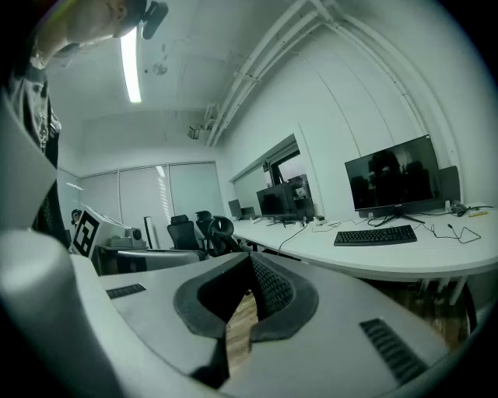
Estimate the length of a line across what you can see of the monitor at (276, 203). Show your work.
Physical size ~ 36.3 cm
Opposite edges: (272, 186), (280, 216)
Apparent size = sqrt((280 - 272)**2 + (216 - 186)**2) = 31 px
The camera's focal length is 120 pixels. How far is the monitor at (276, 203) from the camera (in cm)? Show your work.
Distance = focal length * physical size / apparent size = 120 * 36.3 / 31 = 140.5 cm
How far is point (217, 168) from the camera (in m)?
3.080
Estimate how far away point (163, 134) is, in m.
2.452
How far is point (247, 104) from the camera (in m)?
1.935
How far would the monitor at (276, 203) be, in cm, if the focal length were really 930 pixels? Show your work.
Distance = focal length * physical size / apparent size = 930 * 36.3 / 31 = 1089.0 cm
